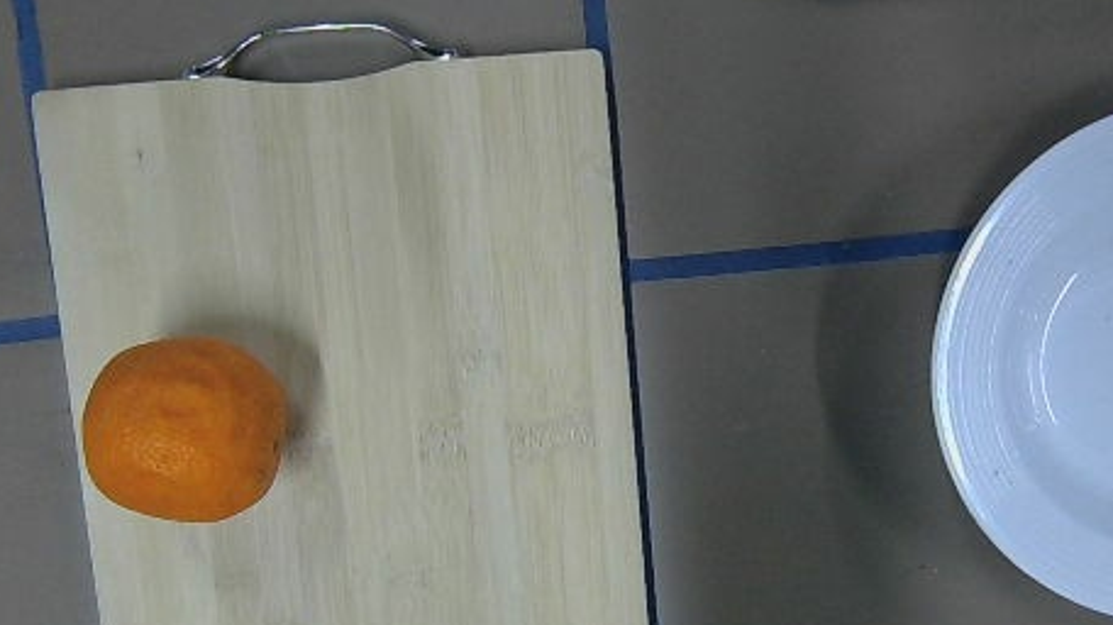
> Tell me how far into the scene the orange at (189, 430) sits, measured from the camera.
About 42.3 centimetres
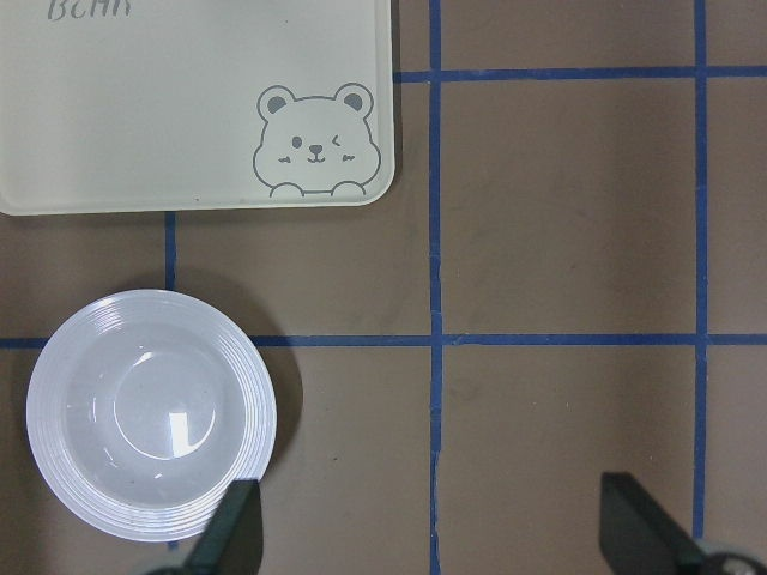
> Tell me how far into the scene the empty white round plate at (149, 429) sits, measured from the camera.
About 51.1 centimetres
